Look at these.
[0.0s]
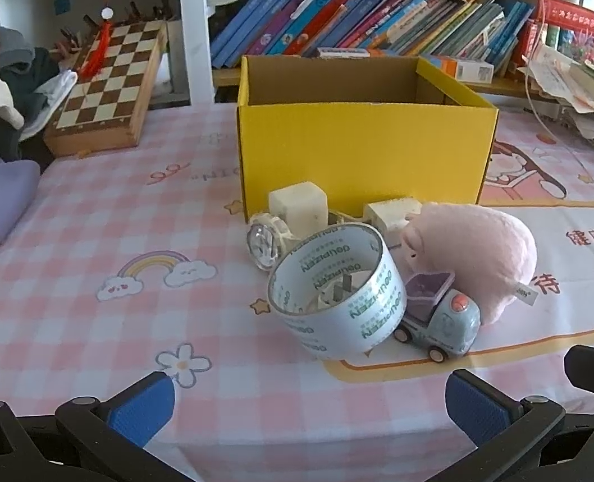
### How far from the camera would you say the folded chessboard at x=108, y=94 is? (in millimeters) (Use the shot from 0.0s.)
553 mm.

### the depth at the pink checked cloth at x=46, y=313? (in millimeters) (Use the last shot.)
307 mm.

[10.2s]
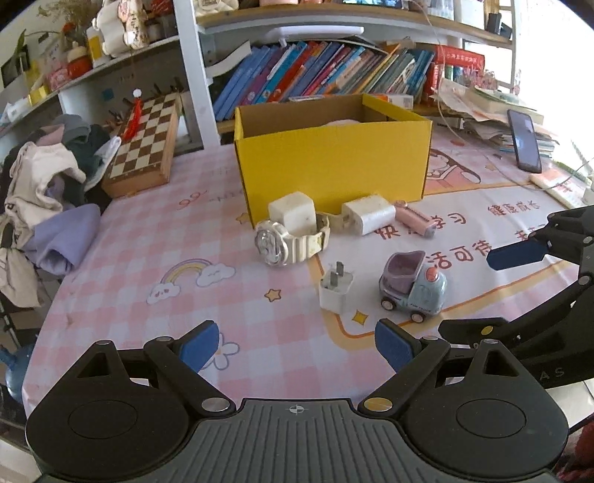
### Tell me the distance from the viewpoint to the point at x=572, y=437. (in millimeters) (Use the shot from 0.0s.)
72 mm.

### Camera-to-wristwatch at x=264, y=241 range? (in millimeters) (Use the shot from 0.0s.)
331 mm.

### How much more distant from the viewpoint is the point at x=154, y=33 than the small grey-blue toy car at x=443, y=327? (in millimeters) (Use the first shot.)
369 mm.

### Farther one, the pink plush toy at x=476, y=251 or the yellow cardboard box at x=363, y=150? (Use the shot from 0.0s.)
The yellow cardboard box.

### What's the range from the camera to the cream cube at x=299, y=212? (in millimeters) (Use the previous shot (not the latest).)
339 mm.

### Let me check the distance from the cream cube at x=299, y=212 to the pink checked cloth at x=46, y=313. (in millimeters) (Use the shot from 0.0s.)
231 mm.

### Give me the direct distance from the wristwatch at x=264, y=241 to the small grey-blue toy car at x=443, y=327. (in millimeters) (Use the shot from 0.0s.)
152 mm.

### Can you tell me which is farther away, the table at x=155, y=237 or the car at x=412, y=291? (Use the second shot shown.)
The table.

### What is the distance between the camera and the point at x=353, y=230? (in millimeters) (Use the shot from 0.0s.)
283 mm.

